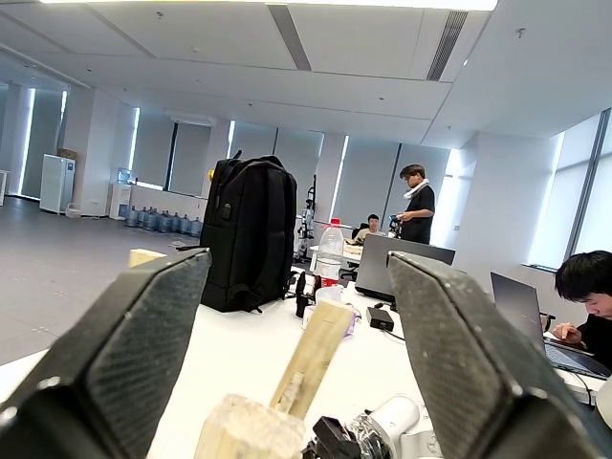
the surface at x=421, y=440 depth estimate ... 13 inches
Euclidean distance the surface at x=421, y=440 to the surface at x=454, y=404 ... 14 inches
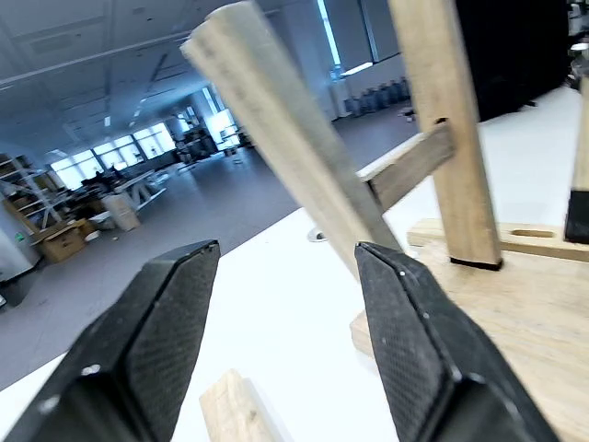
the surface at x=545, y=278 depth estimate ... 8 inches
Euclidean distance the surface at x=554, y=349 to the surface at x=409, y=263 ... 6 inches
